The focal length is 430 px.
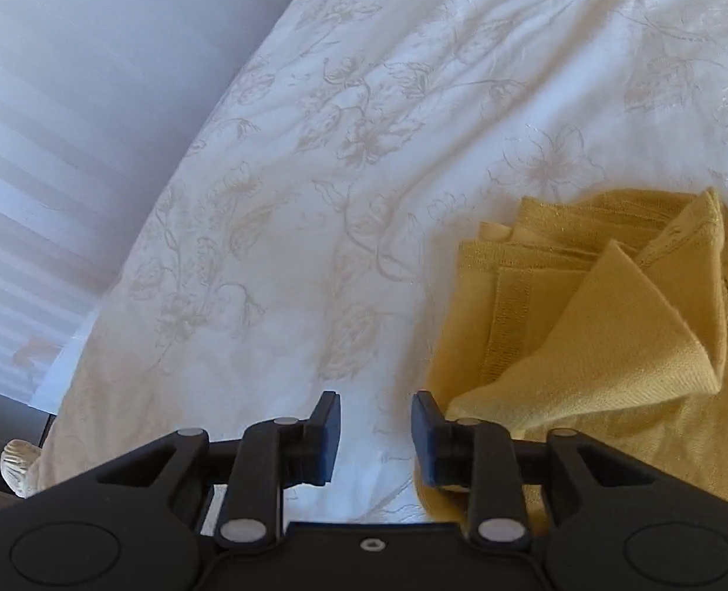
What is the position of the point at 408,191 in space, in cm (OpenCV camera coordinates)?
(3.3, -7.8, 31.7)

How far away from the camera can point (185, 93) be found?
1.146 m

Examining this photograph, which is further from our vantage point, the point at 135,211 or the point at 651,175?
the point at 135,211

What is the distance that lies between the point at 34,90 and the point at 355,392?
1189 mm

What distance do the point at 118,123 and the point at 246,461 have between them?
126.8cm

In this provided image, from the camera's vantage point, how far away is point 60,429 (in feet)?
1.391

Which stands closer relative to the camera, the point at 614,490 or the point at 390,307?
the point at 614,490

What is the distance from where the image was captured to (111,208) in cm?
107.6

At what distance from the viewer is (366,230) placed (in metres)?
0.325

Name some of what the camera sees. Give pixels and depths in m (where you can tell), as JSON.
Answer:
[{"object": "garment", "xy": [634, 340]}, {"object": "white bedspread", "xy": [429, 93], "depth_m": 0.346}, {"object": "pale wall", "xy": [47, 93], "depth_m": 0.843}]

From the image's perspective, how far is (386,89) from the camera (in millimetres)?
385

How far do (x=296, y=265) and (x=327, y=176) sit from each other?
8.9 centimetres

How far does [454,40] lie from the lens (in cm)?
35.5

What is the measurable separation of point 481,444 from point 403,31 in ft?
1.487

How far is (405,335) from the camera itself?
0.875 ft

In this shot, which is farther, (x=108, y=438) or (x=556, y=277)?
(x=108, y=438)

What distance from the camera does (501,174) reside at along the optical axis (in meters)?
0.271

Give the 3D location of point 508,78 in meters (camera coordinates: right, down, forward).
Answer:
(0.112, -0.170, 0.299)
